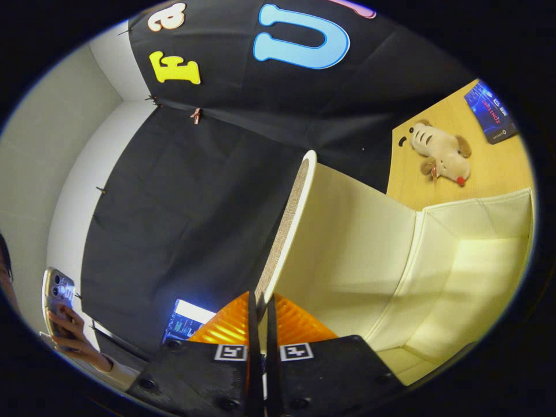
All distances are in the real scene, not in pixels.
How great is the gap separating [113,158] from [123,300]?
1.14 metres

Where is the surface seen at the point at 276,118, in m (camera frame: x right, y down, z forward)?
(0.001, -0.545, 0.900)

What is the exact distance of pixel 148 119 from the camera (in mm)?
996

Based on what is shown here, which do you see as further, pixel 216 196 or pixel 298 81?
pixel 216 196

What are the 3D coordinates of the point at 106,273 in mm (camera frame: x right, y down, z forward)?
(-1022, 438, 723)

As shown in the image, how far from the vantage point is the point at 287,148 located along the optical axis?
39.57 inches

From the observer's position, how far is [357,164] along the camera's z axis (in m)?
0.91

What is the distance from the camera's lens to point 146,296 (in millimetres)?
739

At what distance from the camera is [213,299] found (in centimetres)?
79.8

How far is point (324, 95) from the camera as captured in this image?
0.64m

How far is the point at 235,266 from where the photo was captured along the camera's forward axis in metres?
0.85

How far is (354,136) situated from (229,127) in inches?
27.52

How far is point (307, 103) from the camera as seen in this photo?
72.9 centimetres

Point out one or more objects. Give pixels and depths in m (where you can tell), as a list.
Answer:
- plush toy dog (441, 152)
- wooden table (495, 168)
- open box (467, 289)
- dark blue booklet (491, 112)
- lit screen (186, 321): 0.647 m
- phone (58, 295)

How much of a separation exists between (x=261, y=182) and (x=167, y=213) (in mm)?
532

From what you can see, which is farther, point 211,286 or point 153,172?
point 153,172

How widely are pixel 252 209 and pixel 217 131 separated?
1.923 feet
